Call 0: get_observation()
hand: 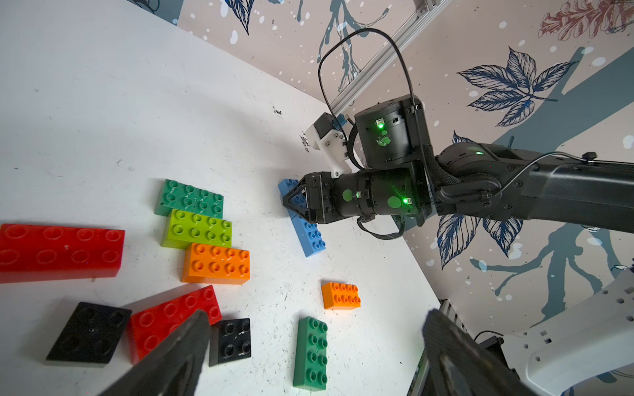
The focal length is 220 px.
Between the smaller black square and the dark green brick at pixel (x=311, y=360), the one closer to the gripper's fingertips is the smaller black square.
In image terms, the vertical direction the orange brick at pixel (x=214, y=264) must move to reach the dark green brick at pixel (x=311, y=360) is down.
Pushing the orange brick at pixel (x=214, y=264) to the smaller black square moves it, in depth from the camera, closer
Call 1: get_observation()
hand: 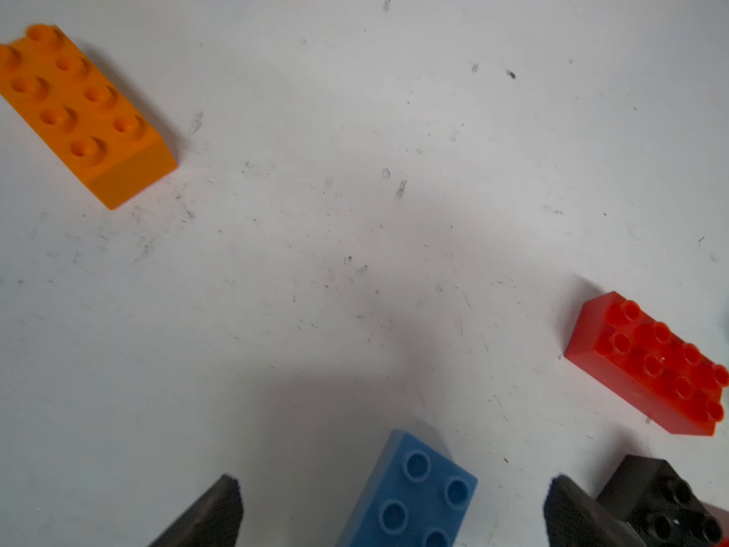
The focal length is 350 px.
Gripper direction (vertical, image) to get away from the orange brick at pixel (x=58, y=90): down.
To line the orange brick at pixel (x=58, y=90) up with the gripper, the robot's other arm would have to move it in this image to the right.
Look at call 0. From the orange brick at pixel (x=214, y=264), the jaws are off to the right as seen in the photo.
